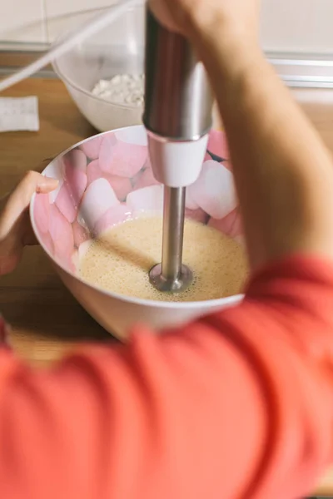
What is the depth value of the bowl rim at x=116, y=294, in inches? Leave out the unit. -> 37.1
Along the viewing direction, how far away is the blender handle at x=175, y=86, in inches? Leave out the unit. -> 34.4
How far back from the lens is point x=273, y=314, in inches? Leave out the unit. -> 28.9
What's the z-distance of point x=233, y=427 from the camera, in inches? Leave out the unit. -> 28.0
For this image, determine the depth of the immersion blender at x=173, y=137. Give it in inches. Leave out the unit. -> 35.9
